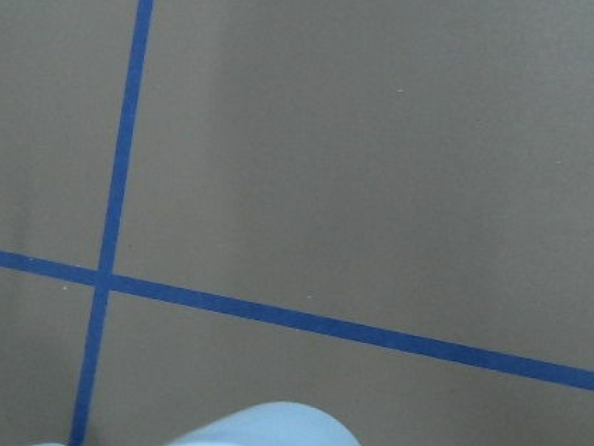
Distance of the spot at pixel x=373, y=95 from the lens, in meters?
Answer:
approximately 0.366 meters
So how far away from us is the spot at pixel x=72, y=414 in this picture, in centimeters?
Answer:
approximately 40.6 centimeters
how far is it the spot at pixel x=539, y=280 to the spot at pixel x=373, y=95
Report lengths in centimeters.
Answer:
approximately 13.6 centimeters
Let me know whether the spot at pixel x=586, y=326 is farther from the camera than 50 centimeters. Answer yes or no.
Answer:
no
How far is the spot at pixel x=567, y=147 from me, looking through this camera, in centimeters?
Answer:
approximately 33.9 centimeters
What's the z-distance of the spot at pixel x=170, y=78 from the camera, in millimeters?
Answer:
approximately 398 millimeters
